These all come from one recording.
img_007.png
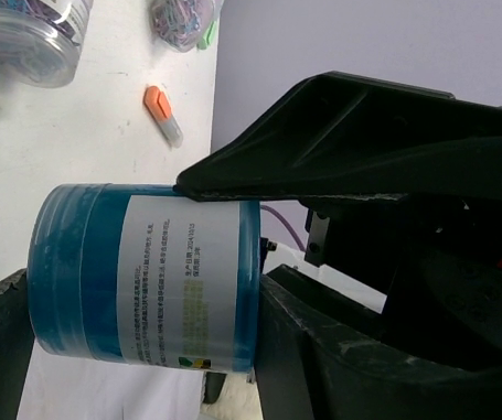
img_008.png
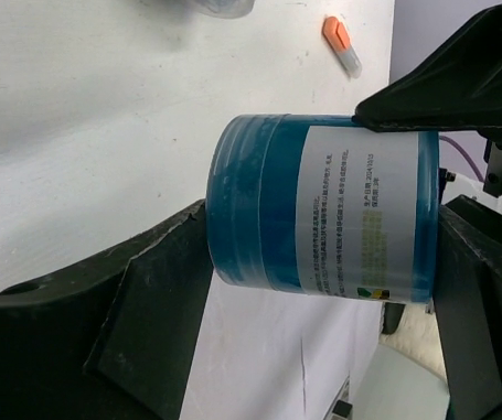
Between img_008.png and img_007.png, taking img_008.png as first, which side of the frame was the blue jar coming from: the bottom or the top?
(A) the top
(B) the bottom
A
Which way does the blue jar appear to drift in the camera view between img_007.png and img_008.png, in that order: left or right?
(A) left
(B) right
B
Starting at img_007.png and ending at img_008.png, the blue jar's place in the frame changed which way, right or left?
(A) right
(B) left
A
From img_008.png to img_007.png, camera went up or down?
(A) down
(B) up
B
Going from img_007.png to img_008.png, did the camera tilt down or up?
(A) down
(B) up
A
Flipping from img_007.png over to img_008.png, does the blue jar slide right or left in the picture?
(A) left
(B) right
B
